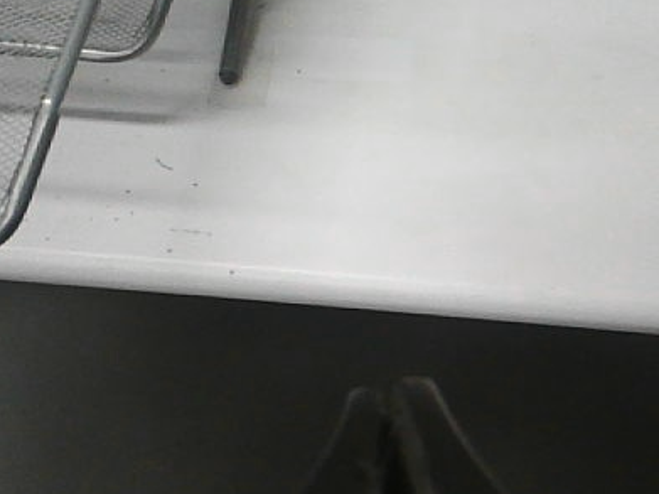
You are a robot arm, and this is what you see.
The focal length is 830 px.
- What's the depth of the surface at (375, 270) in this frame? Reply in plain English.
- Depth: 38.4 centimeters.
- So how far away from us is the surface at (255, 223) in this picture? Reply in plain English.
- Close to 40.0 centimeters.
- Can you measure the surface at (375, 83) to the surface at (78, 130)? Reply in plain English.
- Close to 15.4 centimeters.
